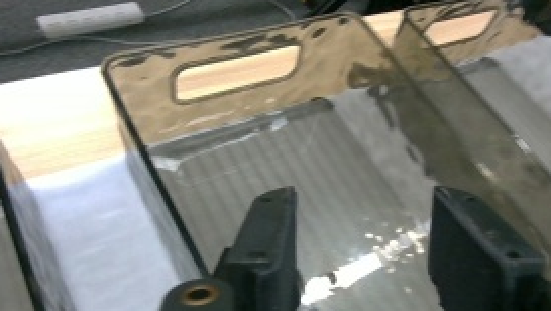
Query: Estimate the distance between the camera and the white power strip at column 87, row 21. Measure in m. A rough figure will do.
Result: 1.19
